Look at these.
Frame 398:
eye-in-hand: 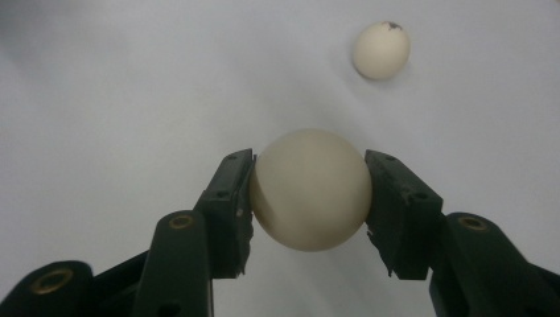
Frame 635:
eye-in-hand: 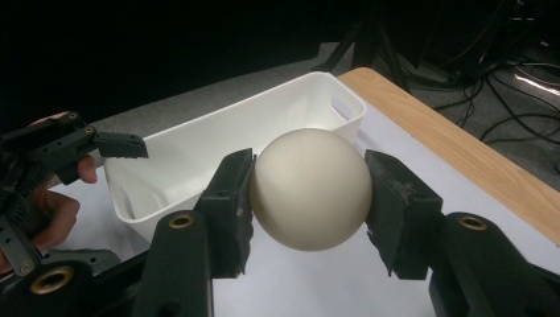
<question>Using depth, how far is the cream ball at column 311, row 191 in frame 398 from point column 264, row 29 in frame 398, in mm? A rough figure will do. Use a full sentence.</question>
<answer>A straight line from the cream ball at column 311, row 191 in frame 398 to point column 264, row 29 in frame 398 would be 200 mm long.</answer>
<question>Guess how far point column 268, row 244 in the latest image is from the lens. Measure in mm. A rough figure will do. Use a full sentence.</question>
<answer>The distance between the lens and point column 268, row 244 in the latest image is 326 mm.</answer>
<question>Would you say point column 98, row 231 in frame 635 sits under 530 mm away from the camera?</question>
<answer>yes</answer>
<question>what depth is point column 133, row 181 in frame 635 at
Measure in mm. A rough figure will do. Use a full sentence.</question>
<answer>The depth of point column 133, row 181 in frame 635 is 320 mm.</answer>
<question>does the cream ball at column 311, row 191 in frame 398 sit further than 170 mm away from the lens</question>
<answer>no</answer>
